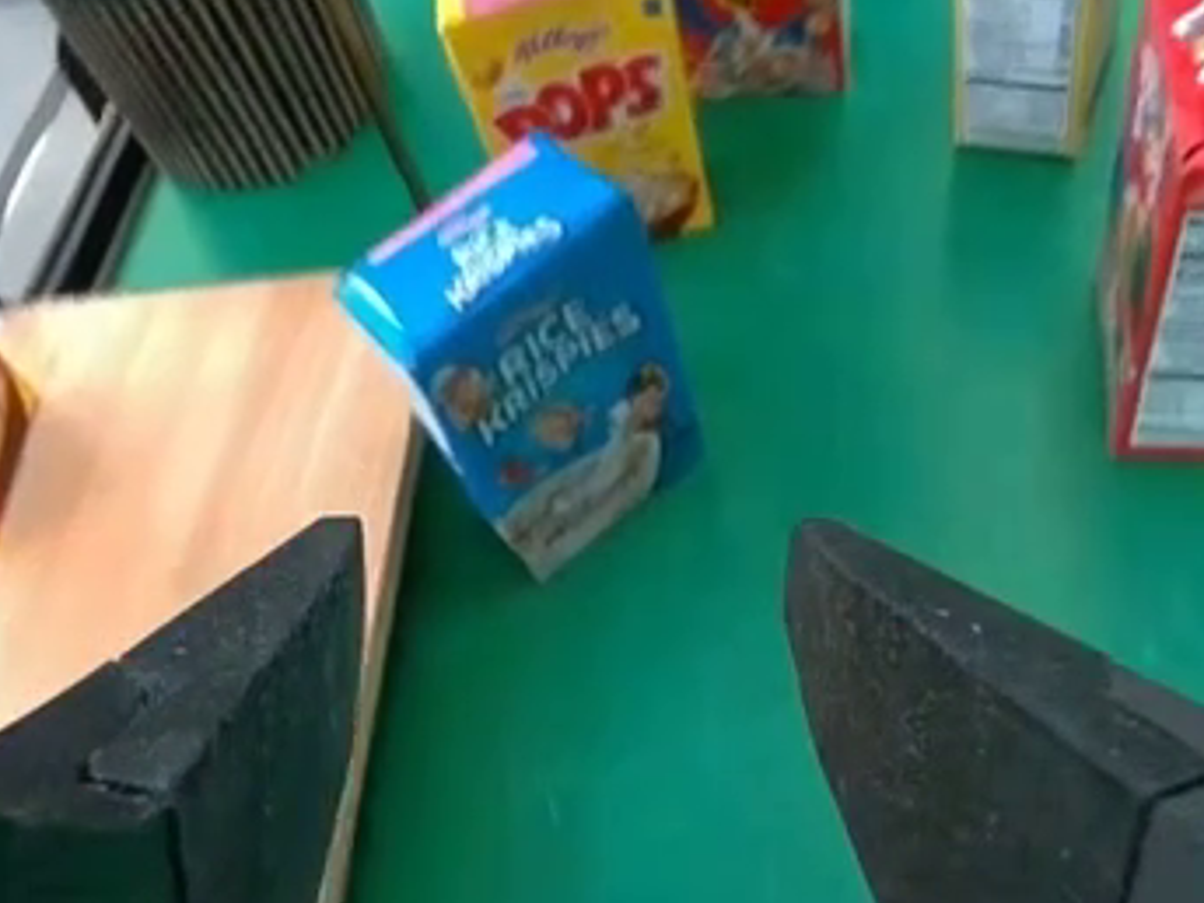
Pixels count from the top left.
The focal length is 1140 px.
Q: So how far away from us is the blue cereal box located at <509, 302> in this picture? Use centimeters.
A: ~28cm
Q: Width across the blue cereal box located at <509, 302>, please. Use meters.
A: ~0.08m
